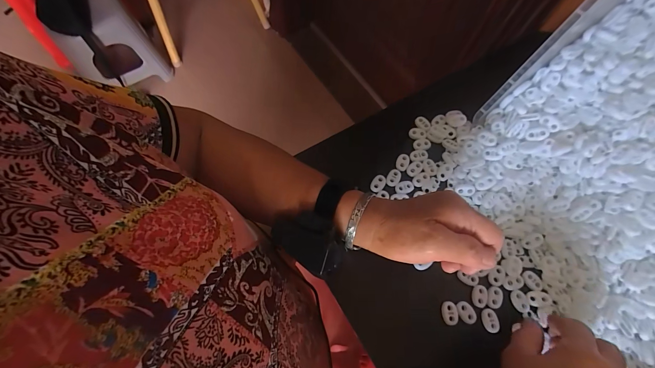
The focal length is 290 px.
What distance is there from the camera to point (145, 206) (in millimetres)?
188

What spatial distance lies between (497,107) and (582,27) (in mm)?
109

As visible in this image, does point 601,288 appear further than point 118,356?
Yes

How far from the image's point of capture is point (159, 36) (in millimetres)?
1184

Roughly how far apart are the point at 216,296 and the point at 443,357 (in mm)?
228

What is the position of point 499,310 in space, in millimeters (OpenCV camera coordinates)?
(180, 132, 306)

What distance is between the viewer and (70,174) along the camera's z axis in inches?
6.49

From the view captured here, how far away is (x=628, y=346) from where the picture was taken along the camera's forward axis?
0.935 feet

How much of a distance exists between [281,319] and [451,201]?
0.588 ft

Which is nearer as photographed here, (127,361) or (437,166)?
(127,361)

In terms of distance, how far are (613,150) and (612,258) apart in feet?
0.360

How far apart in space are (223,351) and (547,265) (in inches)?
12.90

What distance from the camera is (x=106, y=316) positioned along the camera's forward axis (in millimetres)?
146

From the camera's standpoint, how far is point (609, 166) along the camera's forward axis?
29.7 cm

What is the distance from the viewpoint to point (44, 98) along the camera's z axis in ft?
0.568

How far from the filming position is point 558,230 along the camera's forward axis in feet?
1.041

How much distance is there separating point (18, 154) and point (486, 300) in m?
0.387

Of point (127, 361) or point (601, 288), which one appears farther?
point (601, 288)

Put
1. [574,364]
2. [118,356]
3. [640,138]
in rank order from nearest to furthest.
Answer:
[118,356] → [574,364] → [640,138]

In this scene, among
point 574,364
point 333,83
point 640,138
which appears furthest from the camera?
point 333,83

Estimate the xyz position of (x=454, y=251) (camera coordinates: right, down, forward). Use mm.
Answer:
(94, 49, 215)

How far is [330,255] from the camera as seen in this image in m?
0.231

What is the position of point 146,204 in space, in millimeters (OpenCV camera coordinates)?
(-118, 13, 190)
